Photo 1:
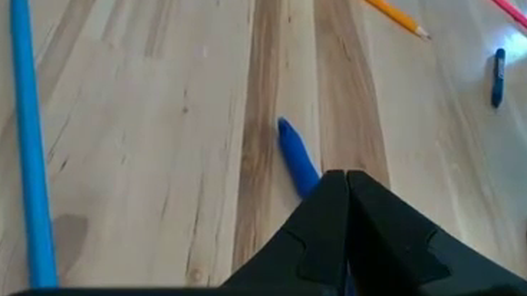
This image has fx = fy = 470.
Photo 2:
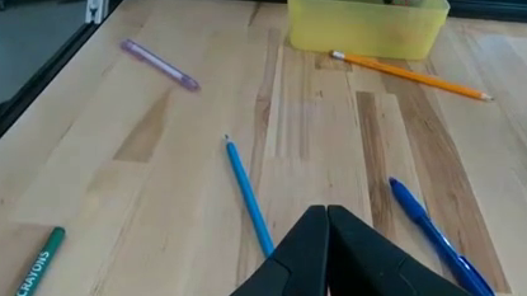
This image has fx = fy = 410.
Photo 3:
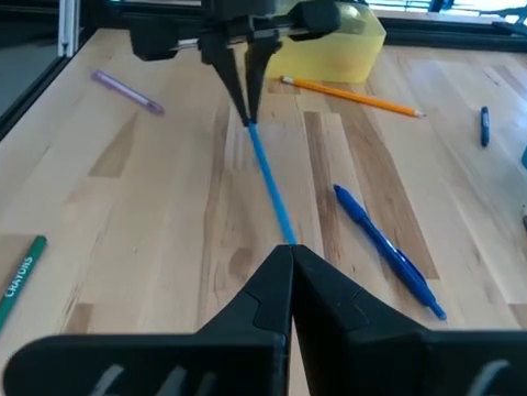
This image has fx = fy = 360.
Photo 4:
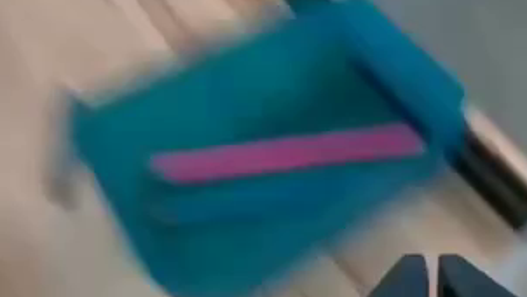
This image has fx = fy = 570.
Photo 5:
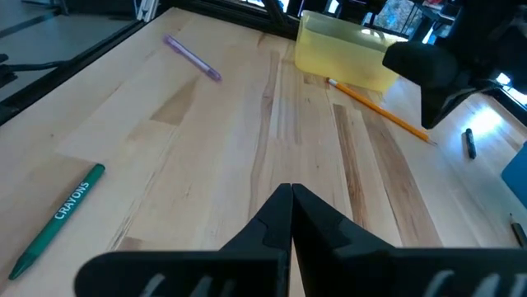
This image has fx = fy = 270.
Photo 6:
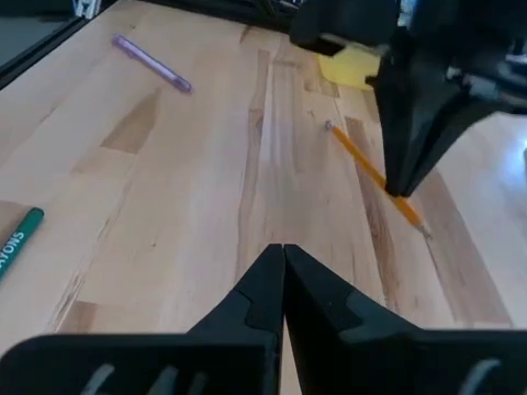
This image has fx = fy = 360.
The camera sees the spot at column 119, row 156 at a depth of 266 mm.
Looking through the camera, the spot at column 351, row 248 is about 249 mm away.
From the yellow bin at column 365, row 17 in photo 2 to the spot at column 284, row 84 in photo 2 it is 124 mm.
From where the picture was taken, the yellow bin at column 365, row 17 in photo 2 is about 458 mm away.
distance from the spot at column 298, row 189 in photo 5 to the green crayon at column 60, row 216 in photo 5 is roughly 173 mm
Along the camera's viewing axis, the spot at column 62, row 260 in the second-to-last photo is 161 mm out.
